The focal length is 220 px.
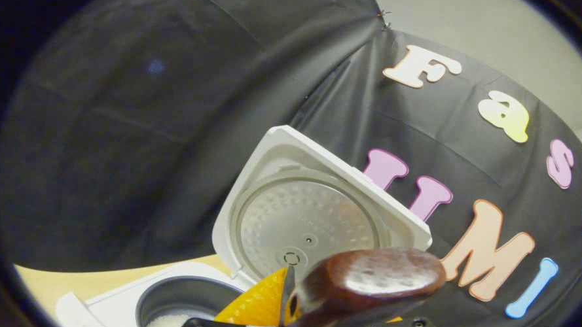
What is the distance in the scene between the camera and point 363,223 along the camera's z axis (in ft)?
0.590

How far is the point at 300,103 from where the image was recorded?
705 millimetres

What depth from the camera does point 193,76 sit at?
53.4 cm

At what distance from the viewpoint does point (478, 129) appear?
1.696ft

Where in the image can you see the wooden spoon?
(364,290)

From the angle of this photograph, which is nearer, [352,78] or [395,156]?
[395,156]

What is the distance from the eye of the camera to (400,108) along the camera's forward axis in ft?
2.187

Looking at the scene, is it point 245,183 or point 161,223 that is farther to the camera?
point 161,223

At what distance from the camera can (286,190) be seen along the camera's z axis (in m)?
0.201

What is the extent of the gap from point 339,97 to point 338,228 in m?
0.663

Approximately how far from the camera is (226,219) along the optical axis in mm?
225

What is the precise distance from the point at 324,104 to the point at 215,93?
38.2 cm

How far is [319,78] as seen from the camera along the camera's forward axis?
71.0 centimetres

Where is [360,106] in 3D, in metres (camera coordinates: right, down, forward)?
(0.253, -0.245, 0.727)

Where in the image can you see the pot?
(177, 309)

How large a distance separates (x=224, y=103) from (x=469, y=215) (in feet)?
2.716

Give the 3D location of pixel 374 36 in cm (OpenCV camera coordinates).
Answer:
(37.8, -72.1, 78.4)

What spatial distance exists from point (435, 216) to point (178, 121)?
83.9cm
